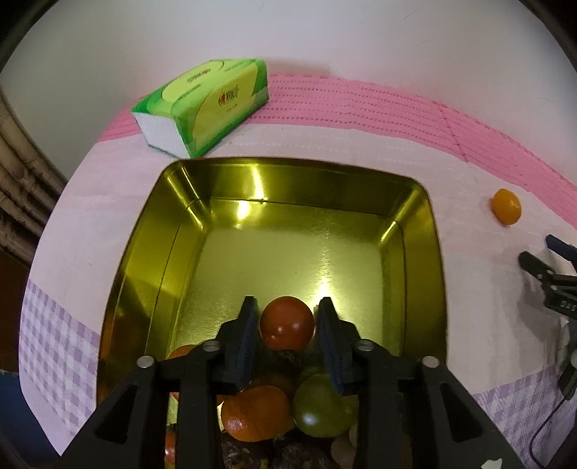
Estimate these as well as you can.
Q: What depth would a depth sensor at the camera report for pixel (336, 267), in millimetres?
A: roughly 145 millimeters
Q: the depth at pixel (202, 298), in millimetres?
A: roughly 137 millimeters
Q: distance camera pixel (176, 333)
In millimetres, please.
A: roughly 126 millimeters
Q: Can you see whether pixel (355, 65) or pixel (293, 267) is farther from the camera?
A: pixel (355, 65)
Q: Which lies at the greater depth: pixel (367, 153) or pixel (345, 414)?
A: pixel (367, 153)
